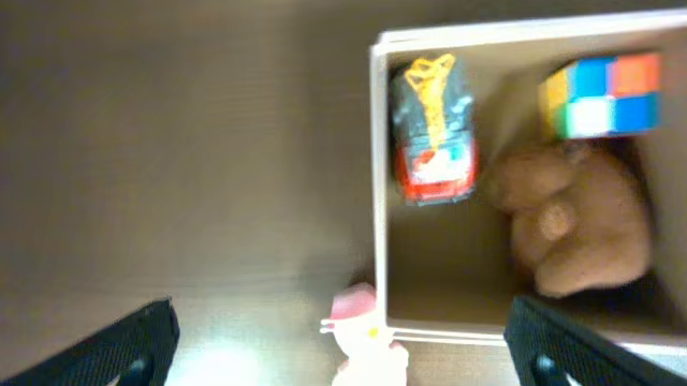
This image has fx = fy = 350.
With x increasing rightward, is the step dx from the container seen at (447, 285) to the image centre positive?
no
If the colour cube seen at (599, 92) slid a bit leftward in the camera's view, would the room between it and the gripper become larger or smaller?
smaller
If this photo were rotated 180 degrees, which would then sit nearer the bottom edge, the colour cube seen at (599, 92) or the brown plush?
the colour cube
